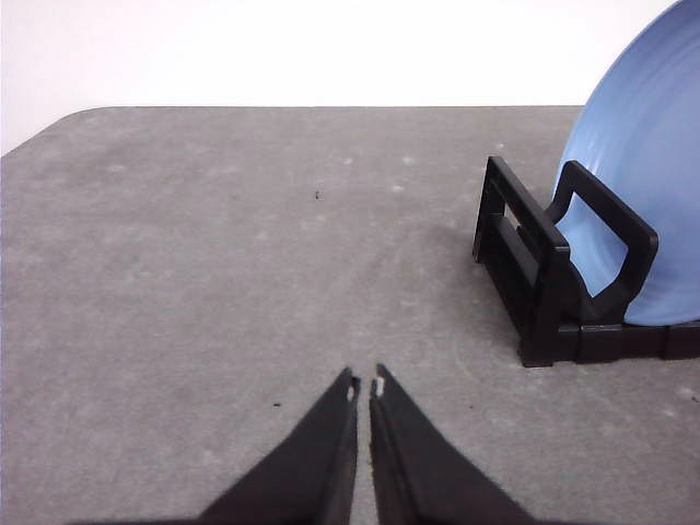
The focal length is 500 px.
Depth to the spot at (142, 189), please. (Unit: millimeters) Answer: 475 millimeters
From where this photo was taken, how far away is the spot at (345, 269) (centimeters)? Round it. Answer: 36 centimeters
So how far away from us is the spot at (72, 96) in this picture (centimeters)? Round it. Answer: 69 centimeters
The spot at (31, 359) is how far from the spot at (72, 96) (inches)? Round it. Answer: 21 inches
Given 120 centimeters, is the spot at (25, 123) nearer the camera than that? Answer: yes
